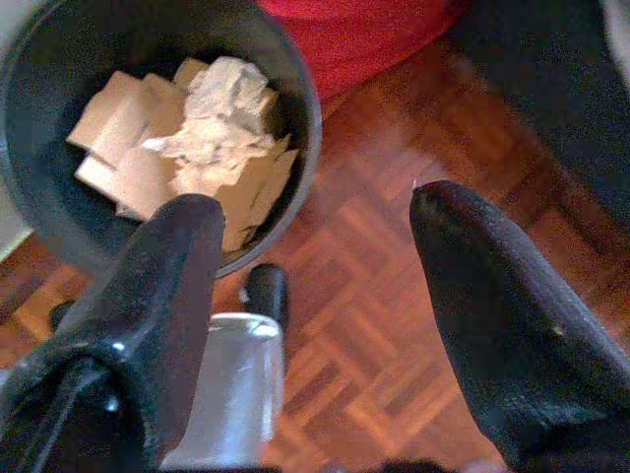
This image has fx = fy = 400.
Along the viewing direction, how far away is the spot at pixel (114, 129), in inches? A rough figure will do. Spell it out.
Seventeen inches
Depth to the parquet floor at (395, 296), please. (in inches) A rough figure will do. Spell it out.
Twenty-five inches
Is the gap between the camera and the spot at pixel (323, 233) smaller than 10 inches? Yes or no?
No
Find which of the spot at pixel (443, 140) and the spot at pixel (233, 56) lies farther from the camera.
The spot at pixel (443, 140)
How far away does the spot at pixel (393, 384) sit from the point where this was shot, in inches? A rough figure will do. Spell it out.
Twenty-six inches
